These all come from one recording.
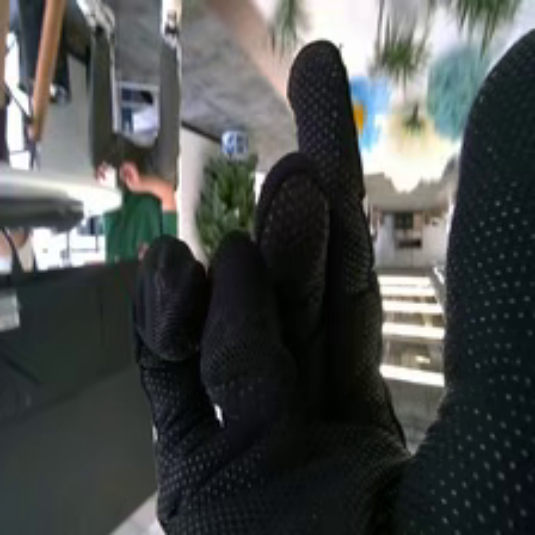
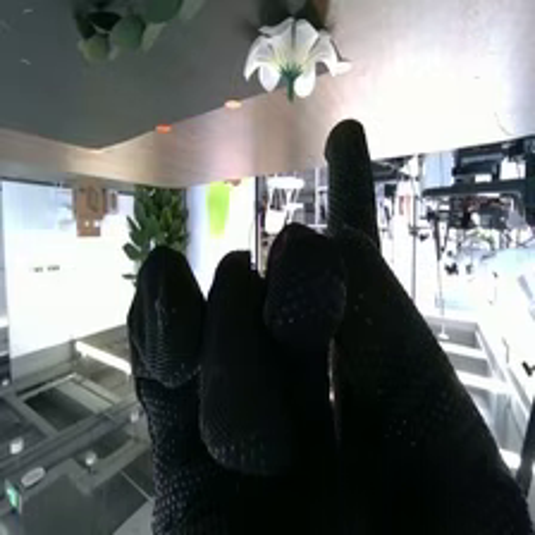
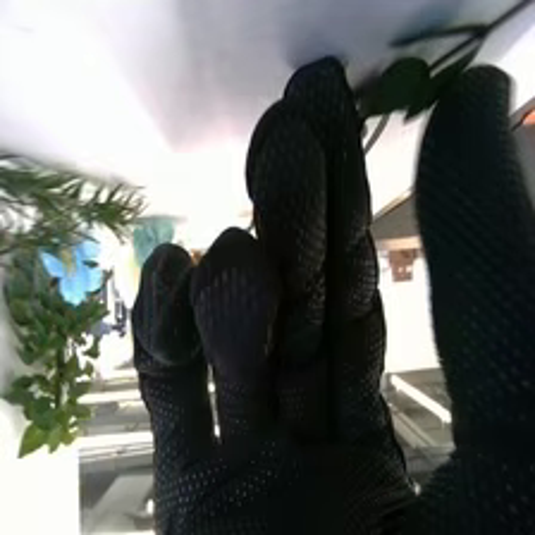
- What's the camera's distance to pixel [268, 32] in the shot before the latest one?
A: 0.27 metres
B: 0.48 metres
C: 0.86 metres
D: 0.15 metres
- D
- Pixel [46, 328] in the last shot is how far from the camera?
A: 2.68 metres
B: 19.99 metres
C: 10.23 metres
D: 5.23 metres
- A
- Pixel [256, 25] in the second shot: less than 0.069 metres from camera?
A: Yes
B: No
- B
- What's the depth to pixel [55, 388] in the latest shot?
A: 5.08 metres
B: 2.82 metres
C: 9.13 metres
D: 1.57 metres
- B
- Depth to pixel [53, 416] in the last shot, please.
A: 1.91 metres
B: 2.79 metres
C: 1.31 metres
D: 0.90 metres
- B
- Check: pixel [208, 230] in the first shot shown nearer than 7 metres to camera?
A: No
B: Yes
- B
